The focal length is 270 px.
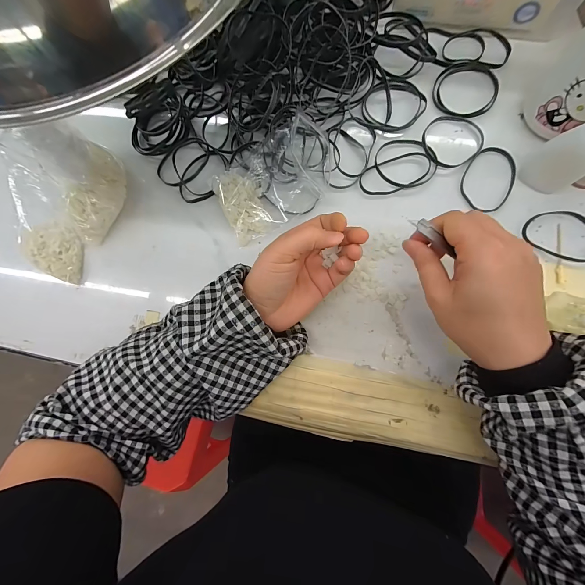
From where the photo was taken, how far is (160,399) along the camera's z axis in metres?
0.24

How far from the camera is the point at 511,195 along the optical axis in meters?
0.28

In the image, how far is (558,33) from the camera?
28.5 cm

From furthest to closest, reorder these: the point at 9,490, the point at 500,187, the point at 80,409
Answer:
1. the point at 500,187
2. the point at 80,409
3. the point at 9,490

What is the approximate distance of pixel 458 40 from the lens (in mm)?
301

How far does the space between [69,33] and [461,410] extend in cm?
39.4

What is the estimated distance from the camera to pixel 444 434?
260mm

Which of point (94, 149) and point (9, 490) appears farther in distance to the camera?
point (94, 149)

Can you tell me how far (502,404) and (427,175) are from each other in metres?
0.23

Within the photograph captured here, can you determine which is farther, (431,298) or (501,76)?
(501,76)

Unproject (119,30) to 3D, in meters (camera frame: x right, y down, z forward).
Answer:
(-0.098, -0.148, 0.155)

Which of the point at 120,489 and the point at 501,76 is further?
the point at 501,76

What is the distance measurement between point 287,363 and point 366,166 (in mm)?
224

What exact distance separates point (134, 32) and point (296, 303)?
207 mm

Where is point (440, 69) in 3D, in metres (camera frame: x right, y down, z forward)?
(0.160, -0.241, 0.295)

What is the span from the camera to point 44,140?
0.24m

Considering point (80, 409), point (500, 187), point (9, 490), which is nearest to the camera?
point (9, 490)

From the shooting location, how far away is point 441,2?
283 mm

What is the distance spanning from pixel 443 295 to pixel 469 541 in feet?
1.55

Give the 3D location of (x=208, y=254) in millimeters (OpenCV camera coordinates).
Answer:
(-96, -43, 312)

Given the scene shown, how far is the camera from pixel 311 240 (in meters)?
0.21

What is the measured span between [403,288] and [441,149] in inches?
6.11

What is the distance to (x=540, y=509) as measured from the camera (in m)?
0.20
